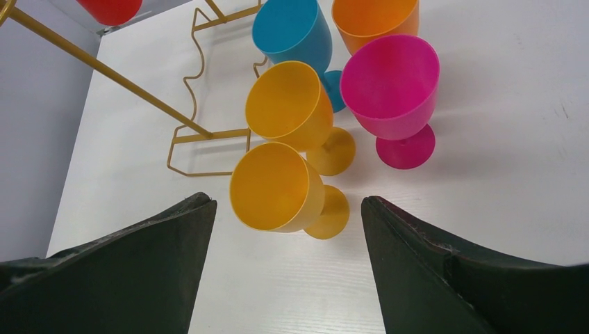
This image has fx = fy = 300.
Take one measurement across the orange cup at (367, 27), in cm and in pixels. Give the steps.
Actual span ≈ 7.9 cm
Endpoints: (336, 27), (418, 27)
Apparent span = 418 - 336 = 82 px
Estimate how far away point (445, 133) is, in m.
0.382
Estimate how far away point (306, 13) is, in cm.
34.9
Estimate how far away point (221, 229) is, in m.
0.479
